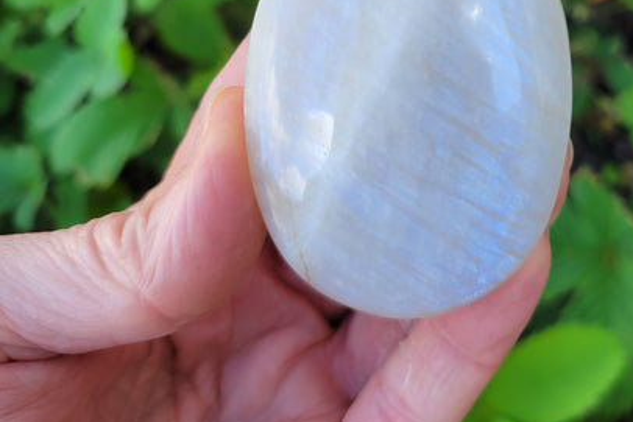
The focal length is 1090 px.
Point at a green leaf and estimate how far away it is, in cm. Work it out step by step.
Pixel: (607, 273)
Opposite edges: (582, 173), (632, 397)
Size in the image = √((632 - 582)² + (397 - 173)²) = 230 px
Physical size ≈ 5.2 cm
Distance = focal length · physical size / size in the image = 1090 · 5.2 / 230 = 24.6 cm
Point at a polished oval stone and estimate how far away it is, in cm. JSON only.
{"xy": [407, 100], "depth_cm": 19.7}
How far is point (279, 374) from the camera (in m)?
0.239
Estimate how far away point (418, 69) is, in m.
0.197
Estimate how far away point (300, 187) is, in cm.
20.1
